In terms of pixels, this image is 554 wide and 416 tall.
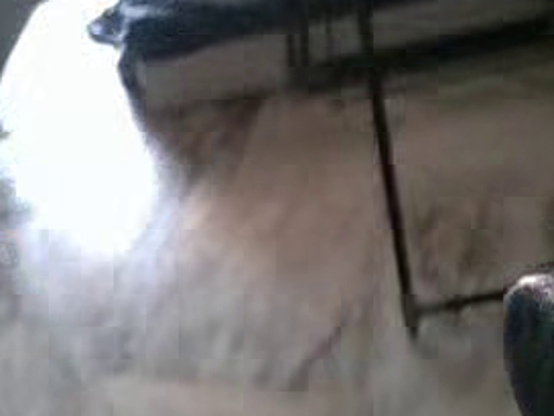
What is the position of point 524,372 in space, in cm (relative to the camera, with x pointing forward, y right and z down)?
(9.9, 2.9, 1.9)

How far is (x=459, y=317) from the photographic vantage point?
3.825 feet

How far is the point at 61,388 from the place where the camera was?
44.75 inches

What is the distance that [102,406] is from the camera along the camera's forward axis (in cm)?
109.8

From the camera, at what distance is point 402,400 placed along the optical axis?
105.1cm

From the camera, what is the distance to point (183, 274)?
51.84 inches

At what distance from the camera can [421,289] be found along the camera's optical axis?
1224 mm

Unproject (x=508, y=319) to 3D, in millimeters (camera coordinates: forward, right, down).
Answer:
(105, 28, 14)

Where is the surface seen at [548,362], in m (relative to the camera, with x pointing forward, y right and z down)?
(0.093, 0.029, 0.017)

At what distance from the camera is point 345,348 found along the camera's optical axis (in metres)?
1.142

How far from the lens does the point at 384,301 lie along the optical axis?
121.2 centimetres

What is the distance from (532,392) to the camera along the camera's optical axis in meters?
0.098
